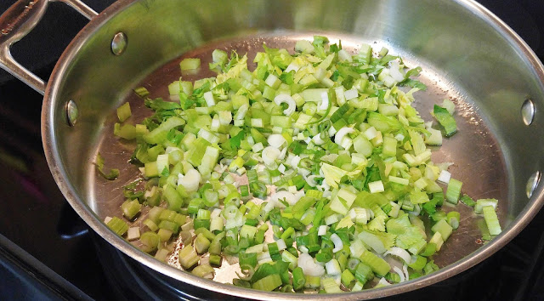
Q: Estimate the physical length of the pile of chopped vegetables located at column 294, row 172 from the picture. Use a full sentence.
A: Taking its longest dimension, the pile of chopped vegetables located at column 294, row 172 measures about 24.0 cm.
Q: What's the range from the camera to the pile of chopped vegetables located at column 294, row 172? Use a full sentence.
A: The camera sees the pile of chopped vegetables located at column 294, row 172 at a depth of 48.1 cm.
